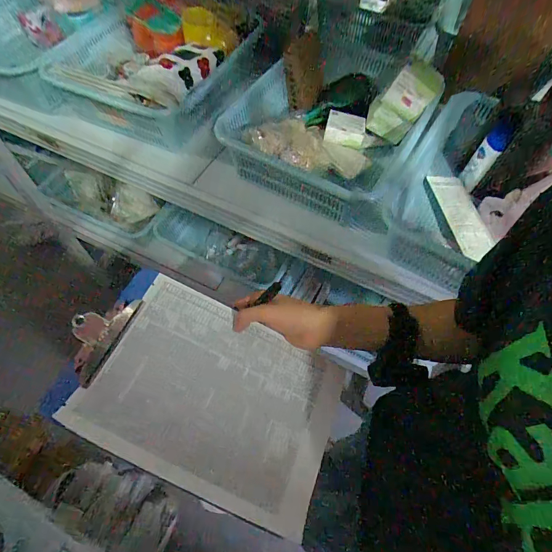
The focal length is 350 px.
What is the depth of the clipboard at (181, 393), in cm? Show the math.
Endpoints: (56, 409), (303, 534)
Actual size: about 33.9 cm
Apparent size = sqrt((303 - 56)^2 + (534 - 409)^2) = 277 px
Depth = focal length * actual size / apparent size = 350 * 33.9 / 277 = 42.8 cm
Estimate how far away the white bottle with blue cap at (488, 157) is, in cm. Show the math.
Endpoints: (509, 124), (462, 185)
Actual size: about 14.3 cm
Apparent size = sqrt((509 - 462)^2 + (185 - 124)^2) = 77 px
Depth = focal length * actual size / apparent size = 350 * 14.3 / 77 = 65.0 cm
